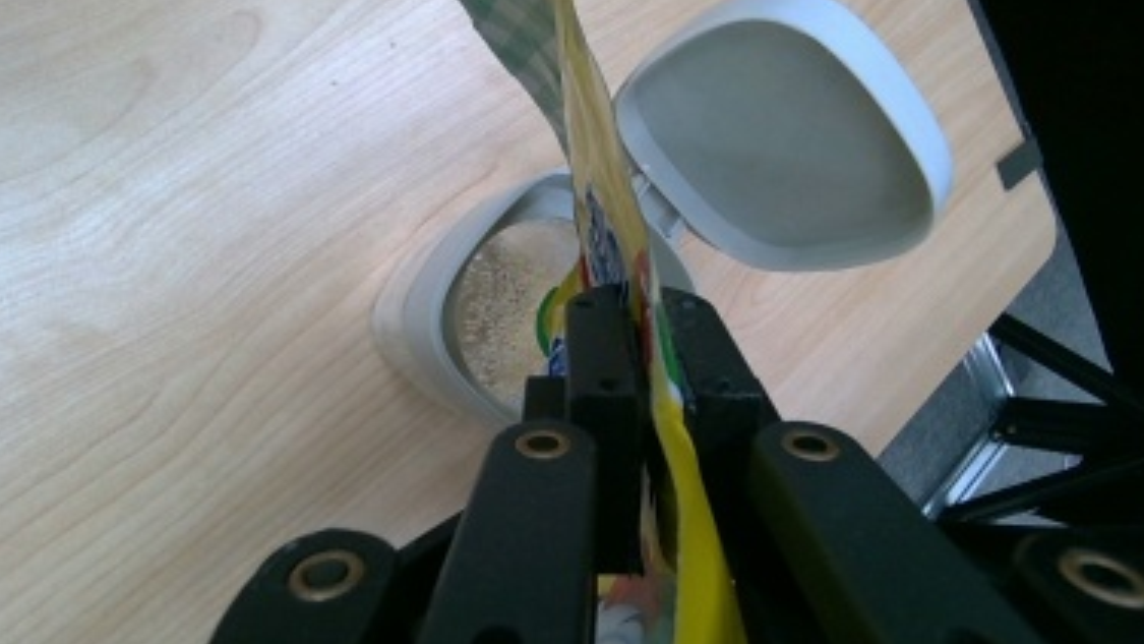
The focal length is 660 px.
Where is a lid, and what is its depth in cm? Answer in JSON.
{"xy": [785, 138], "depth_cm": 16.1}
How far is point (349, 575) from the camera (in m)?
0.060
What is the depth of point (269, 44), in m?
0.247
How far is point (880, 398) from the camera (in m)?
0.384
